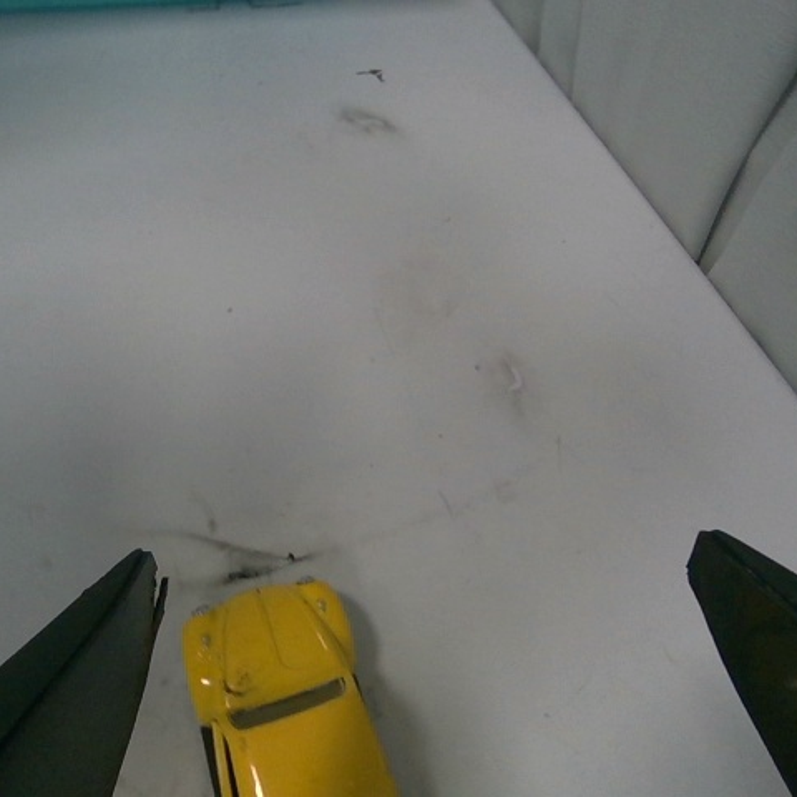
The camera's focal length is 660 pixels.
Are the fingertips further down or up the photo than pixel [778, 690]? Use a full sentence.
In the photo, the fingertips appear further up.
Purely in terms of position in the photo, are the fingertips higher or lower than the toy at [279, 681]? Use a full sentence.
In the photo, the fingertips appear higher than the toy at [279, 681].
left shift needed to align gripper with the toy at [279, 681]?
yes
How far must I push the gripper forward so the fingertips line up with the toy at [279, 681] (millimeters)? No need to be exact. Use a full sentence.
The axial distance from the jaws to the toy at [279, 681] is 31 mm.
